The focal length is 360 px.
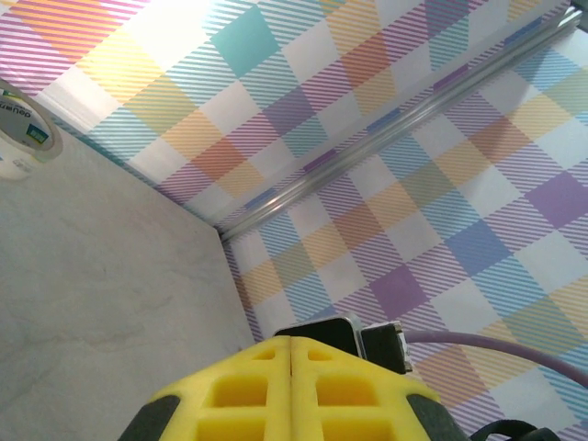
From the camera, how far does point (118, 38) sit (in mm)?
502

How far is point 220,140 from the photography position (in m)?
0.713

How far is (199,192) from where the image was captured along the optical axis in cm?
79.9

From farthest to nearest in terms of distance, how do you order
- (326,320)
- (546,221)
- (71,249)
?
(546,221) → (71,249) → (326,320)

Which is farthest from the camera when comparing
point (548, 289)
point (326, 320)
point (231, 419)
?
point (548, 289)

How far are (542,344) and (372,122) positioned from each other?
55.4 cm

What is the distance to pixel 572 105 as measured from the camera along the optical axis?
2.408ft

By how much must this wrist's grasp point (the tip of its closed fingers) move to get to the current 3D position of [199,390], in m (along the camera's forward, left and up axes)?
(-0.028, 0.017, 0.004)

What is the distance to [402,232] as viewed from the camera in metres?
0.774

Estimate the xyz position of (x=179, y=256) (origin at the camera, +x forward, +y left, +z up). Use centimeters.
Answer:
(63.8, 19.3, -6.2)

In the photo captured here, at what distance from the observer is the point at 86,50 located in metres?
0.496

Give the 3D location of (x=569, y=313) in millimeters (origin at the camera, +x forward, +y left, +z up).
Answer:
(604, -475, -156)

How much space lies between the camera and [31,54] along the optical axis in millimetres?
473

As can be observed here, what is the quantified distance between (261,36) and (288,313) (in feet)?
1.818

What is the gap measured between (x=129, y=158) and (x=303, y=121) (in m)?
0.353

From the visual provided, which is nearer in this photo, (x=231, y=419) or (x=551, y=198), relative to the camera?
(x=231, y=419)

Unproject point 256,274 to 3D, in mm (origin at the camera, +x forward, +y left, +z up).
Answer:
(877, 78, -127)

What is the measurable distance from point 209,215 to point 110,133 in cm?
32.2

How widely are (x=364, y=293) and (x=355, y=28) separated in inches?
20.05

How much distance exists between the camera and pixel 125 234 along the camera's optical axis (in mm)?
528

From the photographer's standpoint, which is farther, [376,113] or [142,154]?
[376,113]

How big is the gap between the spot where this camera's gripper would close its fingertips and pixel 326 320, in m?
0.083

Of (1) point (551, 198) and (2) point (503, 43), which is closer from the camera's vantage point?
(1) point (551, 198)

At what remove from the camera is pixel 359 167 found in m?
0.880

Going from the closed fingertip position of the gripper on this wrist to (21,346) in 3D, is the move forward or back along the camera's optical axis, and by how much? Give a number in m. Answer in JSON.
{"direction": "forward", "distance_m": 0.212}

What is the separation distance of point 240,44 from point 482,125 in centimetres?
55.7

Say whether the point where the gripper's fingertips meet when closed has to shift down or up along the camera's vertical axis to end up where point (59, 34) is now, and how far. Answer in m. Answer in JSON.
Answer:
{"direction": "up", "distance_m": 0.281}
